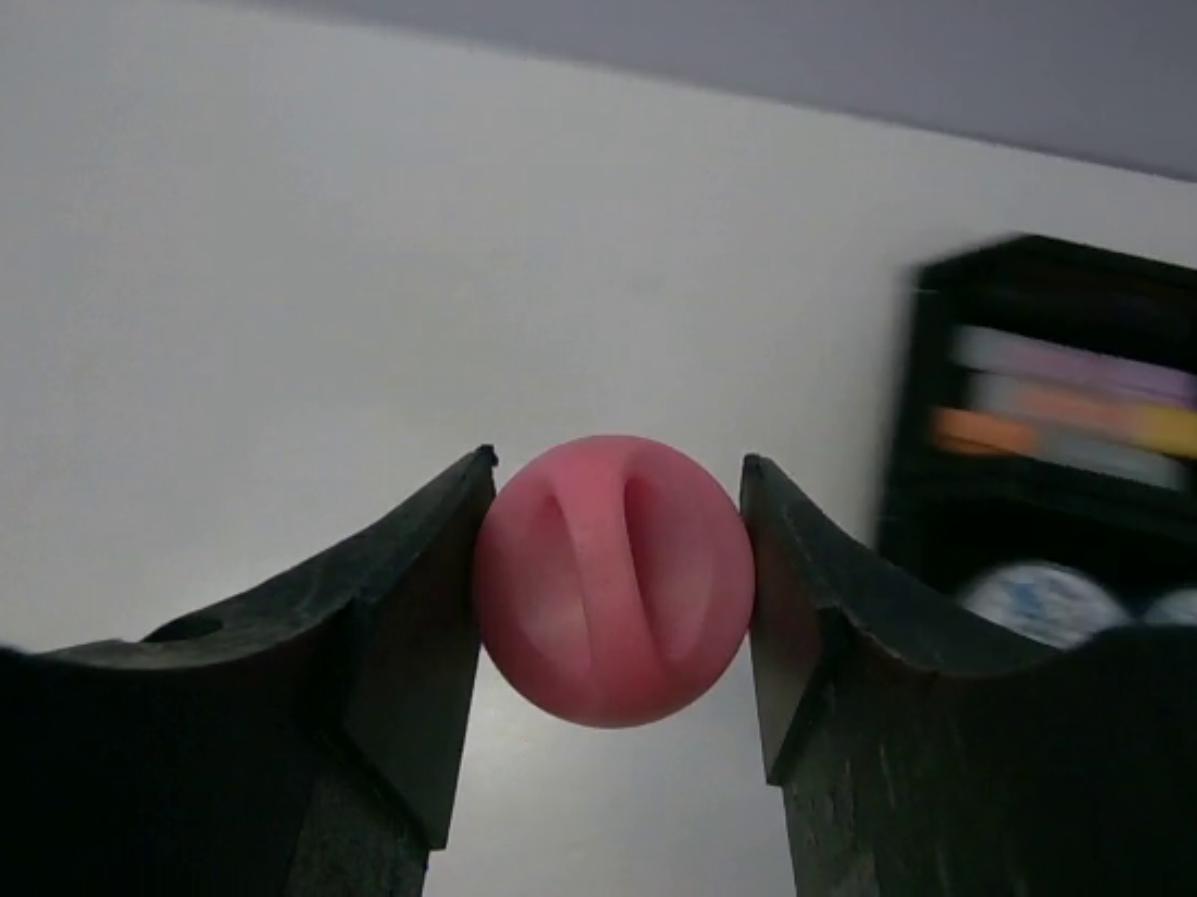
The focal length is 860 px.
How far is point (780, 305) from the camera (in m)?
0.466
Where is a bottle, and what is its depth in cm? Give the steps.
Position in the image: (614, 595)
Edge pixels: (615, 436), (615, 728)
Size in pixels = 728 - 436 = 292 px
True size: about 4.0 cm
Depth = focal length * true size / size in pixels = 860 * 4.0 / 292 = 11.8 cm
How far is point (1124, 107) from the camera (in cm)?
48.2
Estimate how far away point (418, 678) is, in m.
0.099
